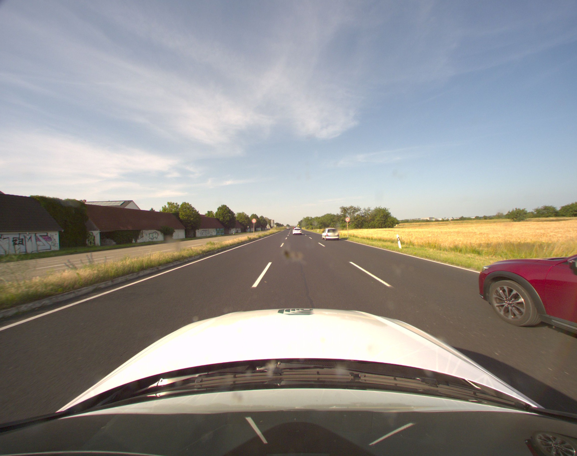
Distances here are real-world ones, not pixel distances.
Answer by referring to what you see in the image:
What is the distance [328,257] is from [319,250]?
328cm

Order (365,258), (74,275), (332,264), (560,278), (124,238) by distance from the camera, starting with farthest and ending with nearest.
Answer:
1. (124,238)
2. (365,258)
3. (332,264)
4. (74,275)
5. (560,278)

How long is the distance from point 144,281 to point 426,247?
1677 cm

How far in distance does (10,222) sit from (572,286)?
37951mm

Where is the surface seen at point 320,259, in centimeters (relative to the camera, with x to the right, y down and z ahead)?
(131, 153, 1024)

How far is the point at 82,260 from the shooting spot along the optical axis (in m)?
6.73

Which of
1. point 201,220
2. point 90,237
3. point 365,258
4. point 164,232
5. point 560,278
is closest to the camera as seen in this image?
point 560,278

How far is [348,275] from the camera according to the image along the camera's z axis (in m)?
6.73

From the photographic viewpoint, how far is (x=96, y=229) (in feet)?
103

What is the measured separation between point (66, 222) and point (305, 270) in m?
38.1

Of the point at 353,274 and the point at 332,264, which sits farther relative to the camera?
the point at 332,264

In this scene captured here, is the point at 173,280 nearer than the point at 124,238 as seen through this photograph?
Yes

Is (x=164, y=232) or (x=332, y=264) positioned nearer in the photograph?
(x=332, y=264)

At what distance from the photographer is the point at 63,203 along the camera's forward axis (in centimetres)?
2952

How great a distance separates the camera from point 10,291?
4243mm

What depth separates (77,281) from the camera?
17.9 feet

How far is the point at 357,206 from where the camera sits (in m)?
74.1

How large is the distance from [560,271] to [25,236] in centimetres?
3792

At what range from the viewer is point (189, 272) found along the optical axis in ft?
25.2

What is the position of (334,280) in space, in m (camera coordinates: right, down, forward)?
(1.21, 1.53, 6.26)

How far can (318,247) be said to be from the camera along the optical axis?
16.5m

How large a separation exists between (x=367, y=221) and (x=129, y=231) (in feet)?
208

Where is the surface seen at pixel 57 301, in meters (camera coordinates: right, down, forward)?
(-5.09, 1.59, 4.67)
